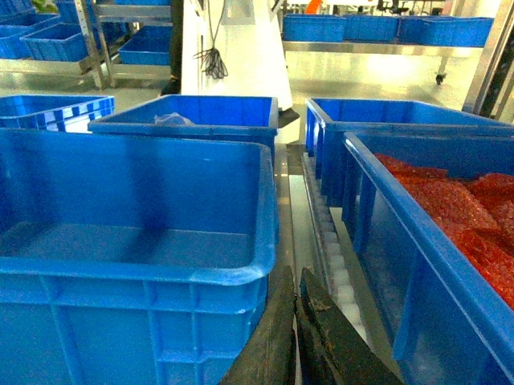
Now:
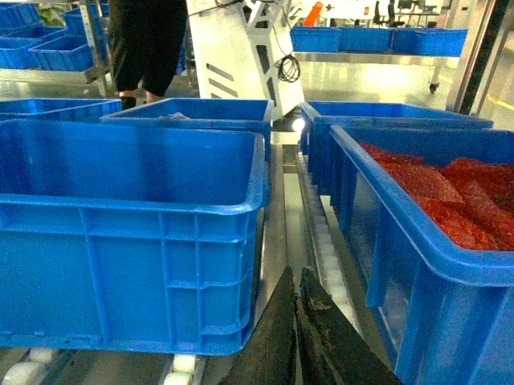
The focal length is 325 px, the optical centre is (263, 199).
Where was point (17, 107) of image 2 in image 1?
[3, 105]
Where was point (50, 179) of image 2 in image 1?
[32, 193]
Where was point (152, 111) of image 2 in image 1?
[146, 111]
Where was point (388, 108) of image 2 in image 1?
[400, 108]
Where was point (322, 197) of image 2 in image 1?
[332, 210]
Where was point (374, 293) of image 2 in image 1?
[402, 345]
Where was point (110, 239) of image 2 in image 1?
[84, 308]
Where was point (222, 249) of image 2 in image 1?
[225, 318]
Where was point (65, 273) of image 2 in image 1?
[29, 345]
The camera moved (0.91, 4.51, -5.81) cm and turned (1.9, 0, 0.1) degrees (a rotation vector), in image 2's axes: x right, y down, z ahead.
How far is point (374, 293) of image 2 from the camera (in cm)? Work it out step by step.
Match in image 1: (402, 345)
Lens distortion: small
Without the rotation = (402, 345) rotated by (-1.9, 0, -0.1) degrees = (404, 358)
Shift in y = 358 − 293 = 65 px
Pixels from centre = 358 − 199 = 159 px
Depth = (focal length × move down − pixels from centre × move ahead) ÷ shift = (325 × 4.51 − 159 × (-5.81)) ÷ 65 = (1465.75 − (-923.79)) ÷ 65 = 2389.54 ÷ 65 = 36.8 cm
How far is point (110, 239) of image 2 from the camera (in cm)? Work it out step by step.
Match in image 1: (84, 308)
Lens distortion: small
Without the rotation = (84, 308) rotated by (-1.9, 0, -0.1) degrees = (82, 320)
Shift in y = 320 − 239 = 81 px
Pixels from centre = 320 − 199 = 121 px
Depth = (focal length × move down − pixels from centre × move ahead) ÷ shift = (325 × 4.51 − 121 × (-5.81)) ÷ 81 = (1465.75 − (-703.01)) ÷ 81 = 2168.76 ÷ 81 = 26.8 cm
